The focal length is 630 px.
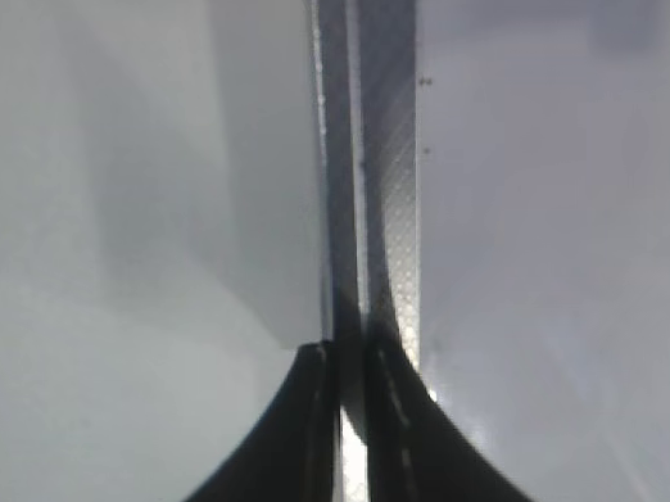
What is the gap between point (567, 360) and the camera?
0.173 meters

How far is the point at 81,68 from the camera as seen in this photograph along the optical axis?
0.127 meters

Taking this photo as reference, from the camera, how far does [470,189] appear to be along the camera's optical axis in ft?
0.486

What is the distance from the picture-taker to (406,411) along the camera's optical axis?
0.092m

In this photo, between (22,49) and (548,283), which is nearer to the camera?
(22,49)

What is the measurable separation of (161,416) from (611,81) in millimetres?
137

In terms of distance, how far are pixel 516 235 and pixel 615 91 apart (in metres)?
0.039

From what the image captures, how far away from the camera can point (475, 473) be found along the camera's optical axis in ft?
0.255

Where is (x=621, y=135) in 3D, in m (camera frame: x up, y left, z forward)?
(0.027, -0.067, 0.147)

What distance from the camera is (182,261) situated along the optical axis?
14.8cm

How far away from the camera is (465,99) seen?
0.456ft

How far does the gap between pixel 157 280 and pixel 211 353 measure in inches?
0.95

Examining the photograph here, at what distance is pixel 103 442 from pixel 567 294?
127 mm

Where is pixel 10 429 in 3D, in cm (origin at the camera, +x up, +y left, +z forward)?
(-4.5, 8.2, 16.4)

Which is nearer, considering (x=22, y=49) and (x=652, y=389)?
(x=22, y=49)

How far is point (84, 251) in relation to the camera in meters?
0.144

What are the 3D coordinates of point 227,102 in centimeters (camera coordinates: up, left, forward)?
(3.2, 2.3, 13.3)

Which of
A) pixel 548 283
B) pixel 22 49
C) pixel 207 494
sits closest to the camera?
pixel 207 494

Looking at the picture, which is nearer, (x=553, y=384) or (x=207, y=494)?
(x=207, y=494)

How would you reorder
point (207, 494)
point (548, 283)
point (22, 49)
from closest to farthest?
point (207, 494) < point (22, 49) < point (548, 283)

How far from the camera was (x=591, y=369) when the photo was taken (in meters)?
0.175

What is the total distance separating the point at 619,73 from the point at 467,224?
1.86 inches
